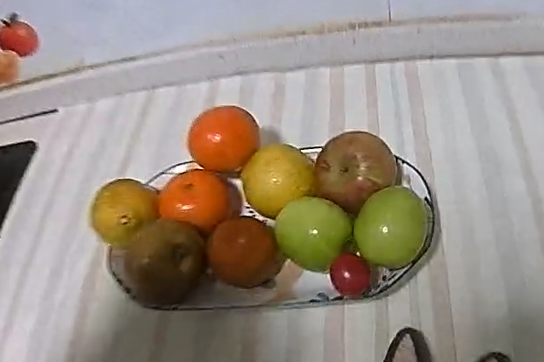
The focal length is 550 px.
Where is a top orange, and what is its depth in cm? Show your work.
Pixel: (225, 134)
Edges: (188, 138), (259, 138)
Apparent size = 259 - 188 = 71 px
Real size ≈ 6.2 cm
Distance from the camera = focal length * real size / apparent size = 550 * 6.2 / 71 = 48.0 cm
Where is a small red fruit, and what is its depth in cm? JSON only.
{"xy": [351, 277], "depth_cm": 37.9}
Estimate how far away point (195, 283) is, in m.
0.402
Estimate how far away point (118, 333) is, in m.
0.422
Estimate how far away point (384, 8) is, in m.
0.548
